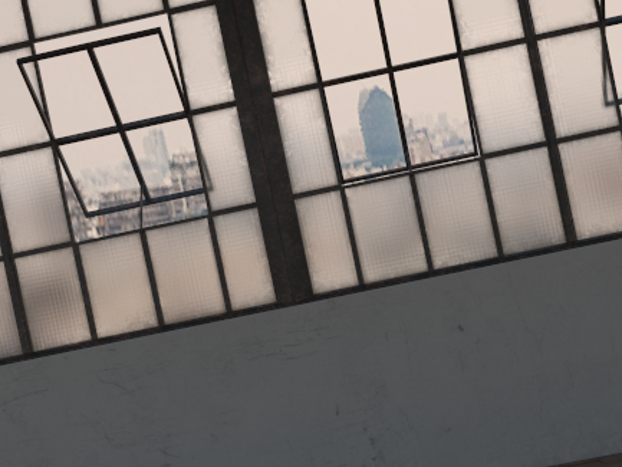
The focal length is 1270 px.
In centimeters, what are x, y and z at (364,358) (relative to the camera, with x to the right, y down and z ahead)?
(23, 54, 545)

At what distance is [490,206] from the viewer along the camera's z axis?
5488mm

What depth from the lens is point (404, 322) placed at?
5.44 meters

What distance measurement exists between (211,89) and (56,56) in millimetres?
686

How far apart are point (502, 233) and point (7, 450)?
236 cm

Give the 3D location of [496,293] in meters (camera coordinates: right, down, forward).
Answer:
(0.79, 0.26, 5.41)

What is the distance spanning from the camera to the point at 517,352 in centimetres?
541

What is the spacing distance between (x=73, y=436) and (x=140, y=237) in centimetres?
91

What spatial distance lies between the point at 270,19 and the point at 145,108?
2.18 ft

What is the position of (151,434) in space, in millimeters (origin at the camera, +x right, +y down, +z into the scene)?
(-694, 876, 5505)

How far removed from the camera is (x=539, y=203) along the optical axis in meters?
5.49

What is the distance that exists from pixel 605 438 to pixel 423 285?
1.01m

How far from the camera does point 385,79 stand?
5553 mm

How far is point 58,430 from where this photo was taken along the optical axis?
5532mm

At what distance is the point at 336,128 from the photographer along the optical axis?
5621 millimetres

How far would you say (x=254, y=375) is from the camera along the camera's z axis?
548cm

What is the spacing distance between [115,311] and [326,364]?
38.0 inches

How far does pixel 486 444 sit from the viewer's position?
541cm
